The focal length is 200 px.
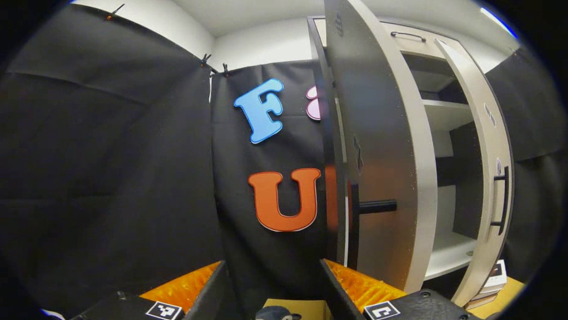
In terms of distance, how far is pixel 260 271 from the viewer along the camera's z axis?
806 millimetres

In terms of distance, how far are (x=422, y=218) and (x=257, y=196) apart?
0.799 m

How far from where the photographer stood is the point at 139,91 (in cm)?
51.1

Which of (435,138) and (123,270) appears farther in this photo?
(435,138)

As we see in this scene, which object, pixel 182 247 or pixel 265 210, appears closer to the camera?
pixel 182 247

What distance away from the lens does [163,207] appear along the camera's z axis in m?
0.567

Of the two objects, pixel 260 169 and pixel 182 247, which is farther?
pixel 260 169

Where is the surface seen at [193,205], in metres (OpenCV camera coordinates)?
(-0.355, 0.199, 0.697)

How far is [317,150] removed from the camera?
2.834ft

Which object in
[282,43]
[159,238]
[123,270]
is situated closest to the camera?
[123,270]

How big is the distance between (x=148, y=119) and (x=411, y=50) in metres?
0.815

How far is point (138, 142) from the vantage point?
0.516m

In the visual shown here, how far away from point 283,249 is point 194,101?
2.805 feet

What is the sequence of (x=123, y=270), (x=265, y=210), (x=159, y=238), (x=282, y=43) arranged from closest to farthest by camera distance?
(x=123, y=270) < (x=159, y=238) < (x=265, y=210) < (x=282, y=43)

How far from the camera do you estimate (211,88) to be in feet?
3.054

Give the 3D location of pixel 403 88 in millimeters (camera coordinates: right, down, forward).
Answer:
(83, -58, 111)

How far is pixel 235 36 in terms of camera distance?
1.420 metres

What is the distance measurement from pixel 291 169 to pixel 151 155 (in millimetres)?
570

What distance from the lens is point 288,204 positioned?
33.25 inches

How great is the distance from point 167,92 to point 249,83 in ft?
1.429

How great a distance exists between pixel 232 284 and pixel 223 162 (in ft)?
2.351

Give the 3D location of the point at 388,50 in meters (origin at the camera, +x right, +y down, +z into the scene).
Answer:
(0.083, -0.101, 0.119)

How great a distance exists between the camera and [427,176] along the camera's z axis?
0.099 m
